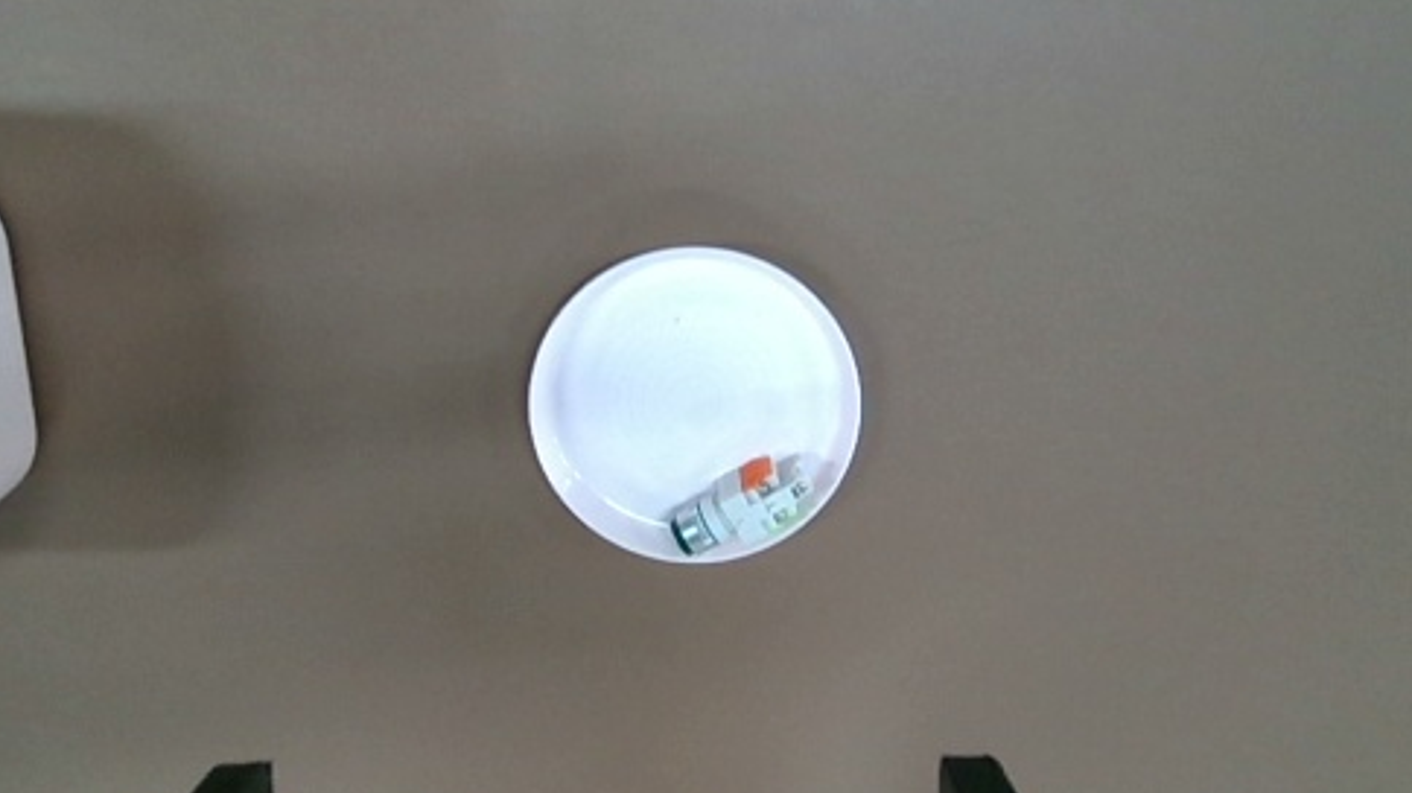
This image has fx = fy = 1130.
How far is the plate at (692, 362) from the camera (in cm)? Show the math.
Real size ~ 18.4 cm
Opposite edges: (529, 405), (859, 405)
Size in the image = 859 - 529 = 330 px
Distance = focal length * real size / size in the image = 1130 * 18.4 / 330 = 63.0 cm
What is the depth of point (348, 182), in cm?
61.5
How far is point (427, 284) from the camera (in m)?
0.63
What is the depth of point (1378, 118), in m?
0.59
